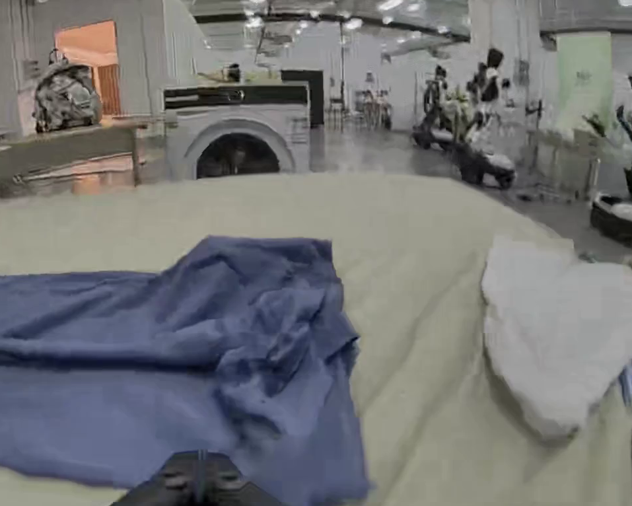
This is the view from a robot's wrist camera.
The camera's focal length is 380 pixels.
nearer to lens (the spot at (256, 135) / the spot at (364, 39)):
The spot at (256, 135).
depth reading for the spot at (55, 94):
108 cm.
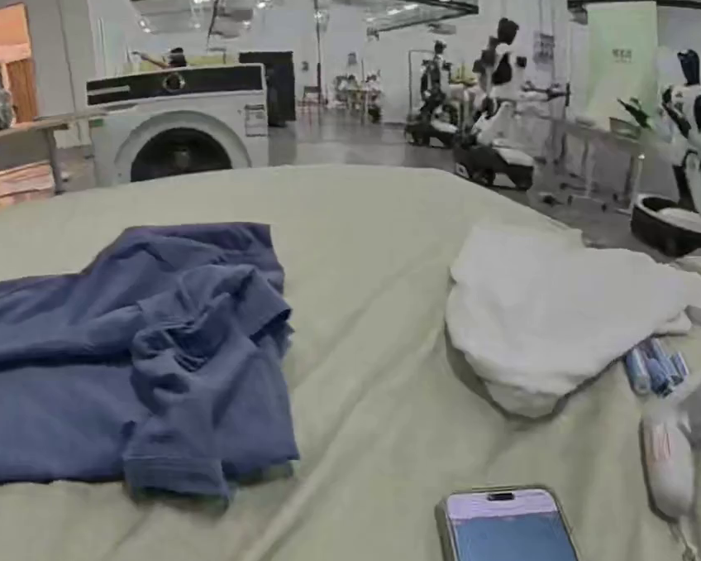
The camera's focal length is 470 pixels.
nearer to lens (the spot at (126, 510) / the white cloth at pixel (565, 310)):
The spot at (126, 510).
depth reading for the spot at (485, 411):
32 cm.
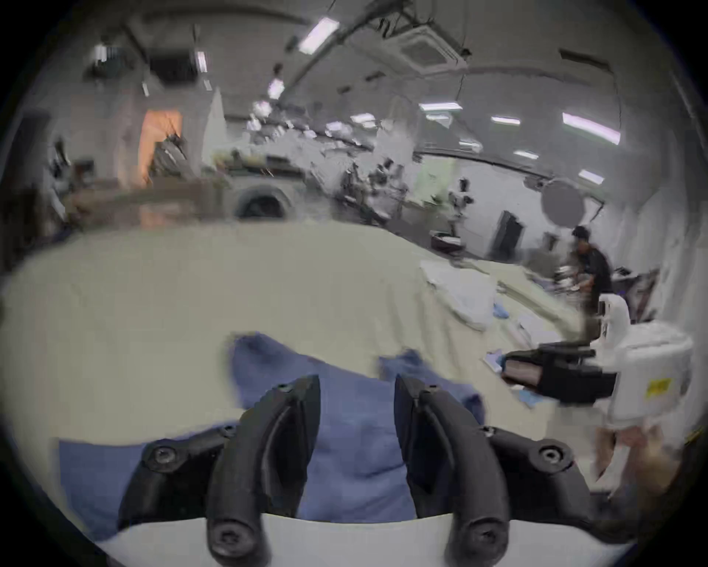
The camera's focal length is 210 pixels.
nearer to lens (the washing machine at pixel (262, 202) / the spot at (336, 430)):
The spot at (336, 430).
depth reading for the spot at (337, 462):
17 cm.
